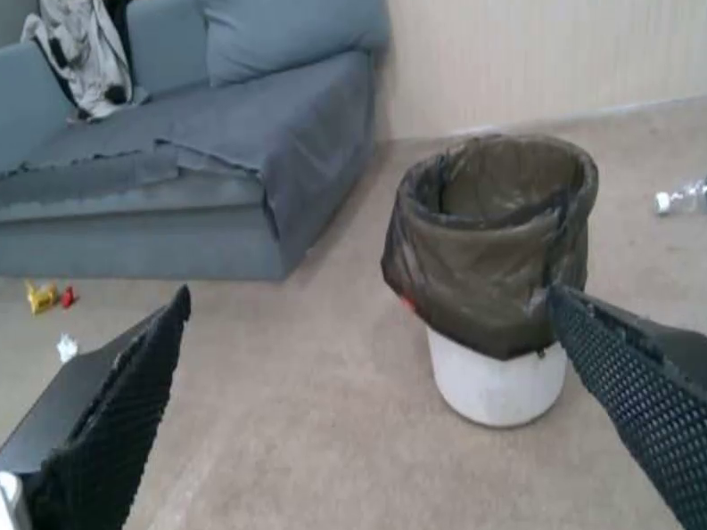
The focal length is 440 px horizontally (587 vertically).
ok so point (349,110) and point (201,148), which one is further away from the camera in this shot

point (349,110)

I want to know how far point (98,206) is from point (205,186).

approx. 408 mm

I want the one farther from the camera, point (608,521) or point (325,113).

point (325,113)

